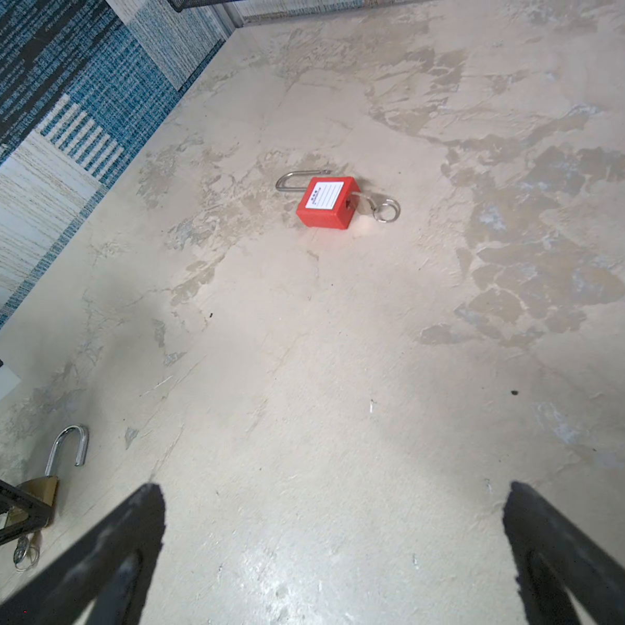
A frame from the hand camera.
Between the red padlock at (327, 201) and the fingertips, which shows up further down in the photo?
the fingertips
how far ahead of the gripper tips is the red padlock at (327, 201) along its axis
approx. 0.24 m
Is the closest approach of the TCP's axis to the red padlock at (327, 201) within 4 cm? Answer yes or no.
yes
